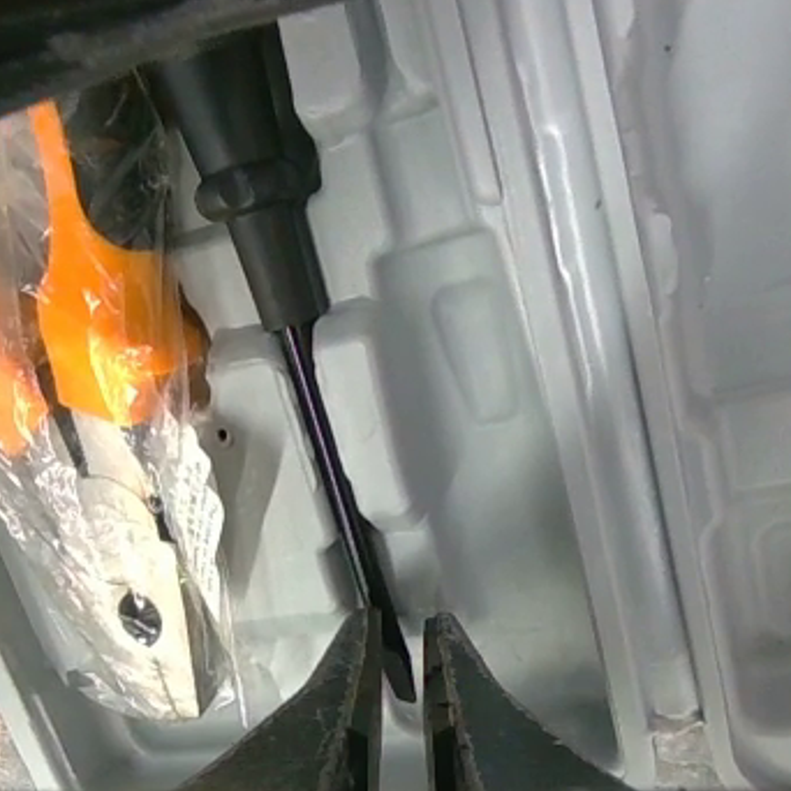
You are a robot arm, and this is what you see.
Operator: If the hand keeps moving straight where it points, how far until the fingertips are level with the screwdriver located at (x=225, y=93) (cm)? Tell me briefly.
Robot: Around 4.4 cm forward.
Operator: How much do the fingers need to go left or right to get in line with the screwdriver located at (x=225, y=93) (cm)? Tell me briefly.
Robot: 2.3 cm left, more or less.
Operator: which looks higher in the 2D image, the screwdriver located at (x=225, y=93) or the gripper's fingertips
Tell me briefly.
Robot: The screwdriver located at (x=225, y=93) is higher in the 2D image.
